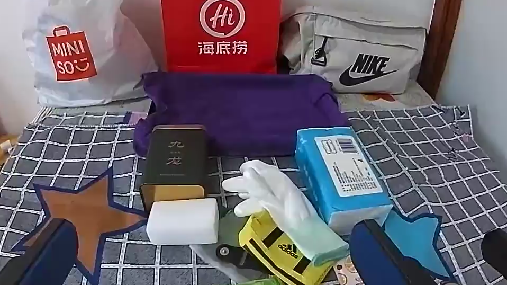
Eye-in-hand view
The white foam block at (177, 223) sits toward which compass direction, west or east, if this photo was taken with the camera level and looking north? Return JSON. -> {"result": "west"}
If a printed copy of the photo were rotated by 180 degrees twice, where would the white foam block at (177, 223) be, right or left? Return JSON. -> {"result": "left"}
